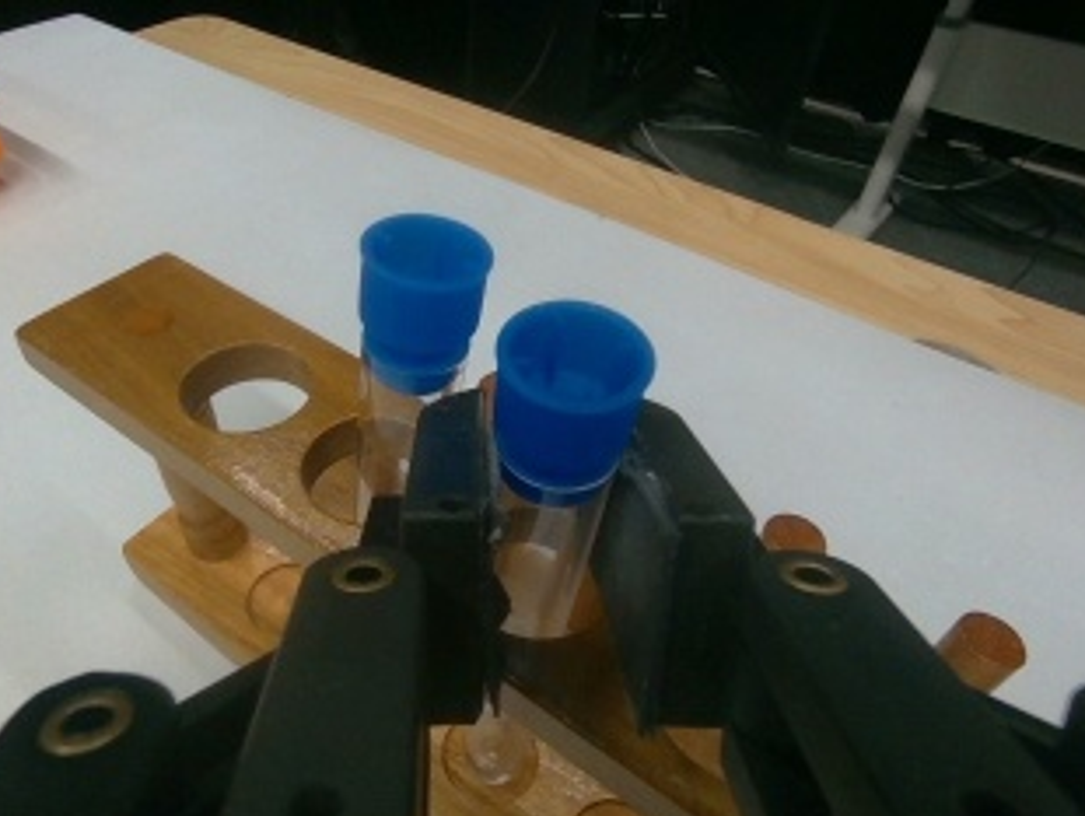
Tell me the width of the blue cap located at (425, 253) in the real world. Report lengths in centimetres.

1.4cm

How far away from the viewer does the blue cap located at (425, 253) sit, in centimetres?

9.3cm

